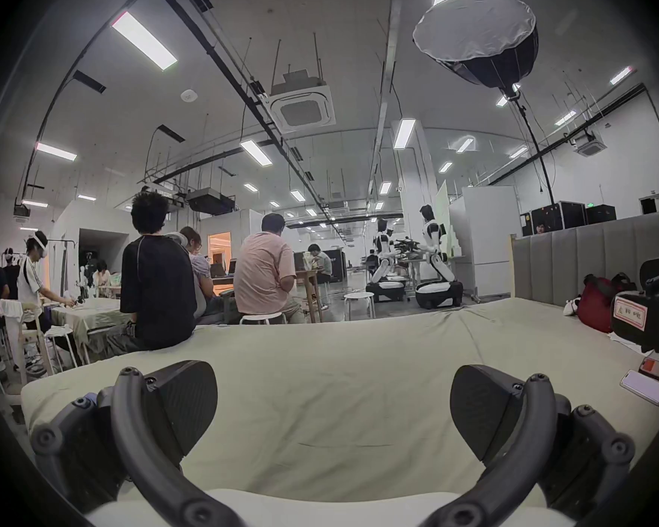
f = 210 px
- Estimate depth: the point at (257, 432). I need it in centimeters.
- approx. 29.5cm
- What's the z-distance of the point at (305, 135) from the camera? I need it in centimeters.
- approx. 594.1cm
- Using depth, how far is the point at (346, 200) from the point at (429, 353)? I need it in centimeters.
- approx. 849.6cm
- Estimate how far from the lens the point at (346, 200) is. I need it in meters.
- approx. 8.536m
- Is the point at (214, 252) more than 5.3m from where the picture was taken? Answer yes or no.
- yes
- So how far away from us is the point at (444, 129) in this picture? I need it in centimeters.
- approx. 559.0cm
